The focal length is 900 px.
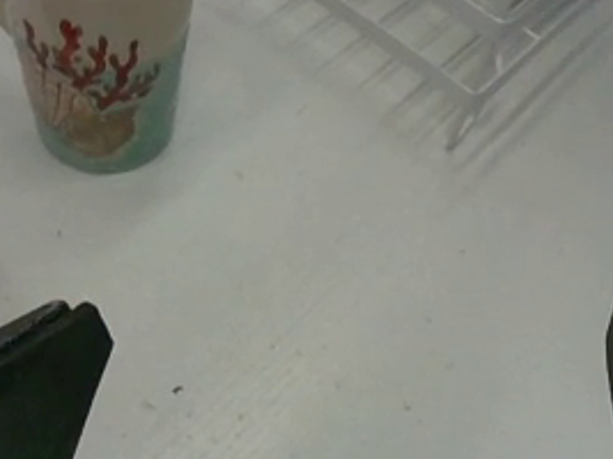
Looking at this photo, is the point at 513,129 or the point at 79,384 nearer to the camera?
the point at 79,384

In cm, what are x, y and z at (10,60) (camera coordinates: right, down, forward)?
(-17.1, -9.8, 53.4)

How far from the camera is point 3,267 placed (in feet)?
1.508

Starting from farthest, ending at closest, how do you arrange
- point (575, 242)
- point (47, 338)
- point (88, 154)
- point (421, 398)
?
point (575, 242), point (88, 154), point (421, 398), point (47, 338)

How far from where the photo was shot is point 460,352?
1.528ft

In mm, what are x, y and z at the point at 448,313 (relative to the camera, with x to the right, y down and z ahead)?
(77, 45, 479)

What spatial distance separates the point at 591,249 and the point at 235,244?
207 mm

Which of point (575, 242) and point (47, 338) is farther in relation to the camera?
point (575, 242)

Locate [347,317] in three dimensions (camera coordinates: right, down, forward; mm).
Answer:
(22, 46, 469)

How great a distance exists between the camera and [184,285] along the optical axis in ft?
1.531

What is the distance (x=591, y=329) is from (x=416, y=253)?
106 millimetres

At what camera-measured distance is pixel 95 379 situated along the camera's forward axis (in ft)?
0.502

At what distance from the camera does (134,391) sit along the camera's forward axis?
432 millimetres

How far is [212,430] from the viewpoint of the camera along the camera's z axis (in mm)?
426

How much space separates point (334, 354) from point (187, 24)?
17.9cm

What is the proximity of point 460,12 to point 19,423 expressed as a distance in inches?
15.26

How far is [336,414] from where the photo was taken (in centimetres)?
43.8

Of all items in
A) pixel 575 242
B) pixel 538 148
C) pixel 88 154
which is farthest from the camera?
pixel 538 148

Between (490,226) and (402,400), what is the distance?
12.5 centimetres

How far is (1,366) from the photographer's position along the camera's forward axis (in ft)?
0.392

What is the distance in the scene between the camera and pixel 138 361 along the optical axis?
1.446 ft

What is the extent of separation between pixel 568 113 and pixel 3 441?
0.512 metres

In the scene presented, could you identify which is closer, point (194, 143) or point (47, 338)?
point (47, 338)
